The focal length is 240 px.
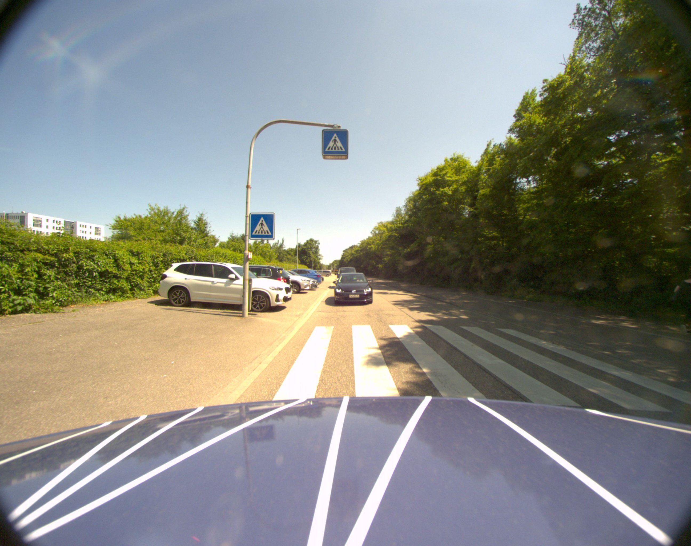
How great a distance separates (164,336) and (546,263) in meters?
17.2

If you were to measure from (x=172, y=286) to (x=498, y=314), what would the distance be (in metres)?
12.3

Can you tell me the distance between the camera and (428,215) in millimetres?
21401

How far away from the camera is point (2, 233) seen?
6216mm

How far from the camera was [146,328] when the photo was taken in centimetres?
608

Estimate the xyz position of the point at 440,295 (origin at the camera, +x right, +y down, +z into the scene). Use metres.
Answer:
(6.68, 1.40, 17.26)

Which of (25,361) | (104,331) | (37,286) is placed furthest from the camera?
(37,286)

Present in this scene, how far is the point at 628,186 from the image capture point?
26.0ft

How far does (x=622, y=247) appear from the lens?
938 cm

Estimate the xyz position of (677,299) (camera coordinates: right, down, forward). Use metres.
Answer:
(8.18, 0.59, 6.01)

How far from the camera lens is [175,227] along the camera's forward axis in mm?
14852

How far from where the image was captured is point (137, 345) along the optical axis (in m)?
4.94

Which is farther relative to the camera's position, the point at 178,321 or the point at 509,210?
the point at 509,210

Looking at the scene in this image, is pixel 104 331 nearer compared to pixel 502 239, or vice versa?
pixel 104 331

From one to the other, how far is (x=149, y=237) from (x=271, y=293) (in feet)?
35.9

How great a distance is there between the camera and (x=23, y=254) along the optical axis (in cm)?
637

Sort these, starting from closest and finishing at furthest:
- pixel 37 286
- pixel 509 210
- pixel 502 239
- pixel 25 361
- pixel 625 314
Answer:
pixel 25 361 < pixel 37 286 < pixel 625 314 < pixel 509 210 < pixel 502 239

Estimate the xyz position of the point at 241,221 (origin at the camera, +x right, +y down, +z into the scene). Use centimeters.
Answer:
(-311, -160, 715)

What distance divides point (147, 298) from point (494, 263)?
65.8 ft

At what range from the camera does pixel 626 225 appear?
352 inches

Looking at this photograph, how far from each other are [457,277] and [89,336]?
944 inches

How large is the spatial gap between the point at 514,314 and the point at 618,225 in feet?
17.6

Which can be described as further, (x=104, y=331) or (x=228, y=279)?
(x=228, y=279)
